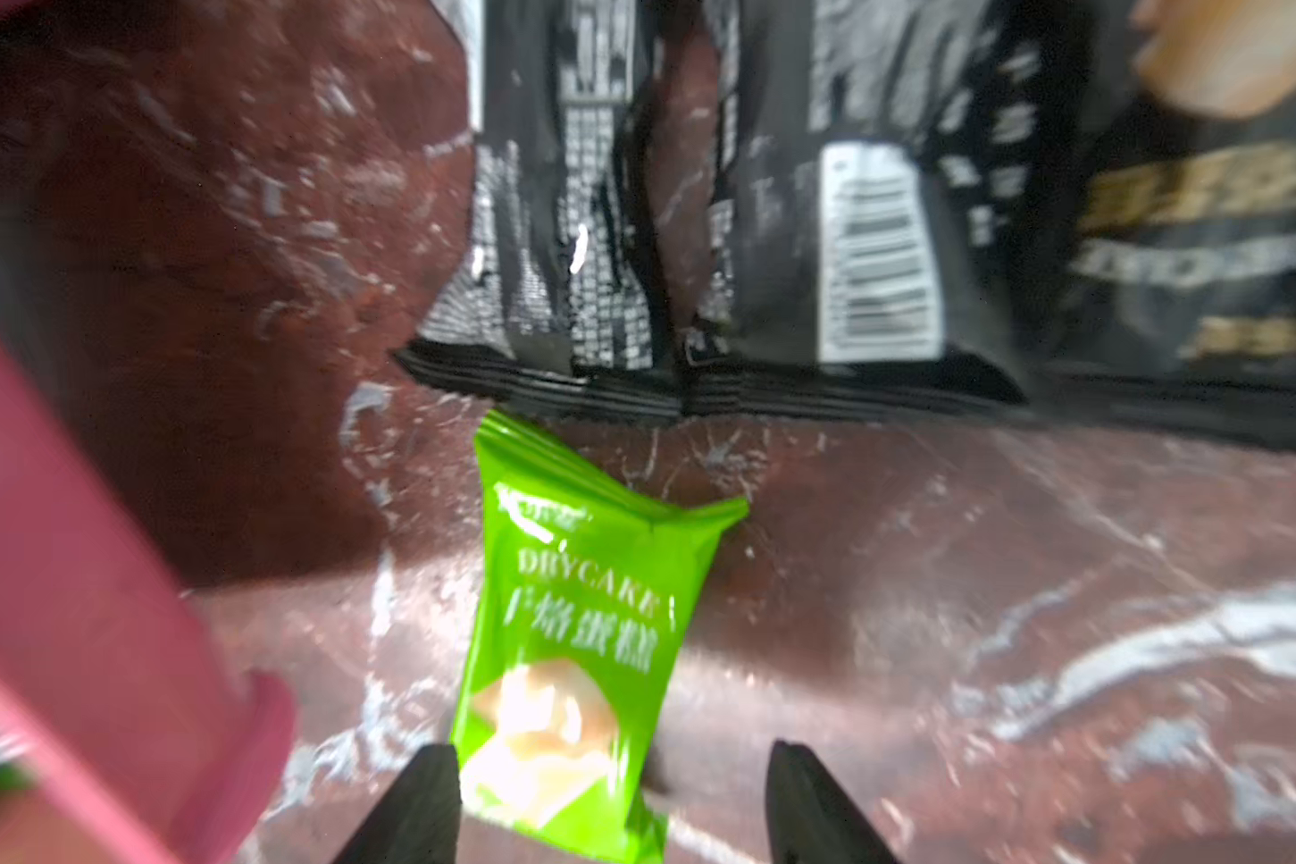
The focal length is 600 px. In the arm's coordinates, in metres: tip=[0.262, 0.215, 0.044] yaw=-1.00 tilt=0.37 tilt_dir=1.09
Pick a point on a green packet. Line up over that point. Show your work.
Green packet: pixel (597, 557)
Going straight down, the gripper lands at: (628, 720)
Offset right in the image ≈ -0.006 m
Offset up in the image ≈ 0.028 m
Image right, in the arm's axes = (cos(yaw), sin(yaw)) = (cos(-1.00), sin(-1.00)) = (0.540, -0.841)
Image up, in the arm's axes = (-sin(yaw), cos(yaw)) = (0.841, 0.540)
Move = offset right · image right + offset up · image up = -0.006 · (0.540, -0.841) + 0.028 · (0.841, 0.540) = (0.020, 0.020) m
New position = tip + move = (0.262, 0.215) + (0.020, 0.020) = (0.282, 0.235) m
Length of the move = √(0.020² + 0.020²) = 0.028 m
Already lined up (within 0.02 m)? 0.028 ≥ 0.02, so no
